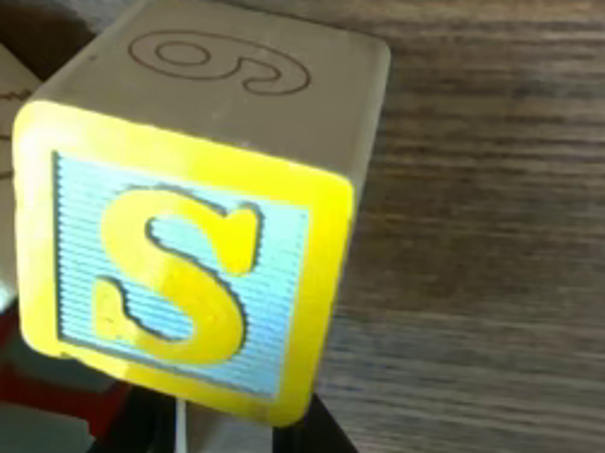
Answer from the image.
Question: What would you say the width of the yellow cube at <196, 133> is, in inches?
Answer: 1.1 inches, roughly.

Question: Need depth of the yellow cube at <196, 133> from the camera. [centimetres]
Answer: Depth: 6.3 centimetres.

